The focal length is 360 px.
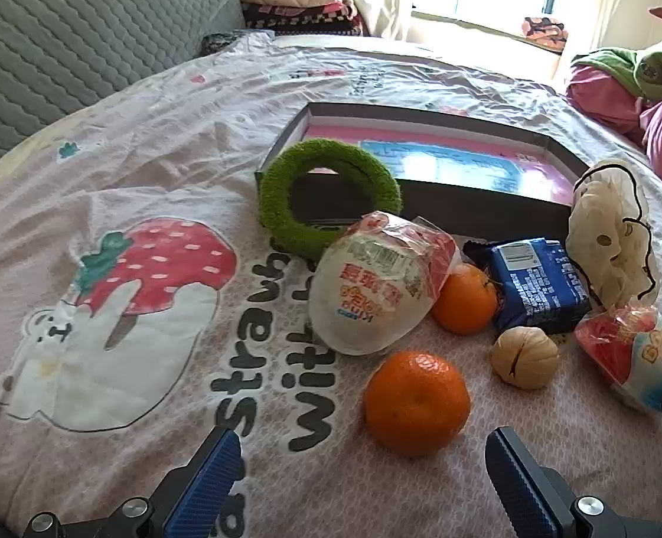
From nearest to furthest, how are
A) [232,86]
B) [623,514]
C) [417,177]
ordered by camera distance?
[623,514] < [417,177] < [232,86]

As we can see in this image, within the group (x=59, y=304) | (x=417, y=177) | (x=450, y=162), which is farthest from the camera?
(x=450, y=162)

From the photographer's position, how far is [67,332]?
16.3cm

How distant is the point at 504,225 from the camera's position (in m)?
0.23

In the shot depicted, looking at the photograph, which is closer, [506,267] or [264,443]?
[264,443]

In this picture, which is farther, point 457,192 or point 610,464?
point 457,192

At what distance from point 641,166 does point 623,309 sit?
692 millimetres

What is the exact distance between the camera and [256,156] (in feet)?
1.07

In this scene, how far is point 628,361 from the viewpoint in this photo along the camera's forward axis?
0.12 meters

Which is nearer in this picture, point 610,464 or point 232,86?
point 610,464

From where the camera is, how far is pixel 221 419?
0.13 m

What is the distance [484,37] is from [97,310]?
316.9 cm

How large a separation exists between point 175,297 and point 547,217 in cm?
23.7

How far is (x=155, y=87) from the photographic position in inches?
23.89

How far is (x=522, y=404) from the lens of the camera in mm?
138

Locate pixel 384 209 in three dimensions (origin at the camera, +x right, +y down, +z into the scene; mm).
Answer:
(29, -34, 200)

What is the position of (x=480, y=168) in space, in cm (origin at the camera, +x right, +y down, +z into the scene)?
(14.3, -10.5, 33.1)

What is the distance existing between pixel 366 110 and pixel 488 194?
0.24 meters

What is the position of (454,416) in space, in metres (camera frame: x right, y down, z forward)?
(0.044, 0.051, 0.116)

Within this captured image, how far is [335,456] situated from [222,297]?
98mm

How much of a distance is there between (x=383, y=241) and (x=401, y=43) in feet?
5.60

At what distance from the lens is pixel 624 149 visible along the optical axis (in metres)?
0.61

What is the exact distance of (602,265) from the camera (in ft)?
0.54
